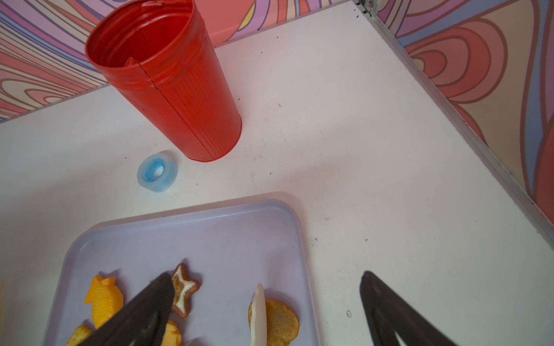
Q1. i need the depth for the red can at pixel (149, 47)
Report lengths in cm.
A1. 23.3cm

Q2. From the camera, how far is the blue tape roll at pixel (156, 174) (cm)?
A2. 29.9cm

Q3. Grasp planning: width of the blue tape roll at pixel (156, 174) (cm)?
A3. 5.9cm

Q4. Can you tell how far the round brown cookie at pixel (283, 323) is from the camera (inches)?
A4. 7.7in

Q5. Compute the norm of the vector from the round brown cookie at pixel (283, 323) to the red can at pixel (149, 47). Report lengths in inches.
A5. 12.9in

